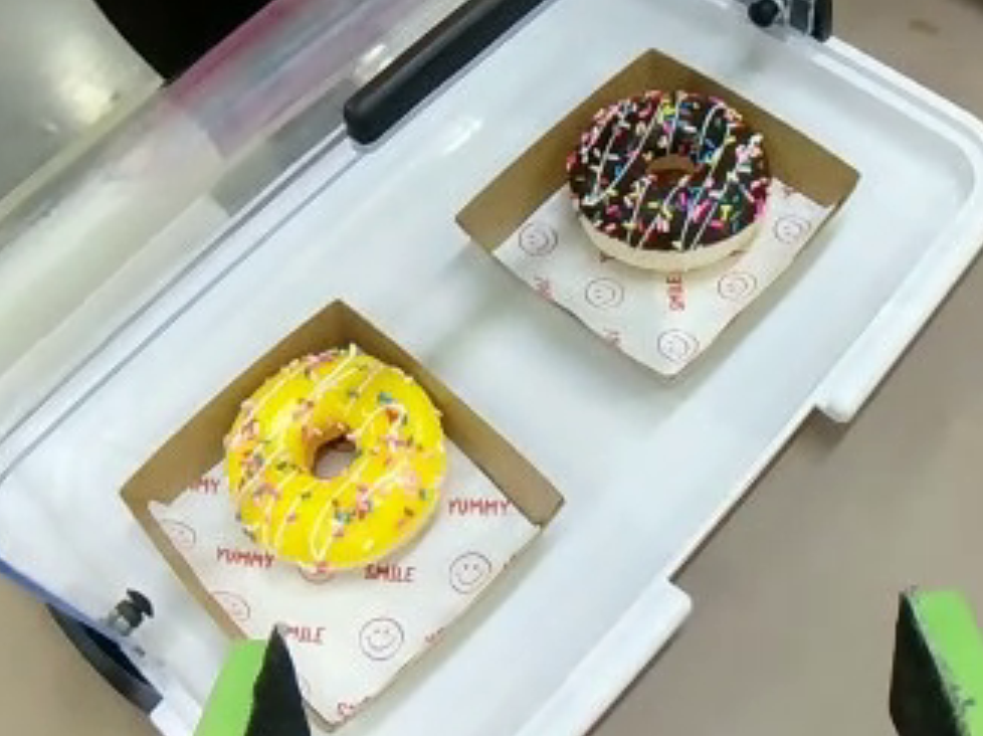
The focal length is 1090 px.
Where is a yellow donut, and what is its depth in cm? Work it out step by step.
Pixel: (357, 517)
Edges: (237, 500), (439, 419)
Size in pixels = √((439 − 237)² + (500 − 419)²) = 218 px
Physical size ≈ 9.0 cm
Depth = focal length × physical size / size in pixels = 1090 × 9.0 / 218 = 45.0 cm
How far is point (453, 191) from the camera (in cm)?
53.4
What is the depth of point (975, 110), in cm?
55.4
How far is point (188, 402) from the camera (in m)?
0.482
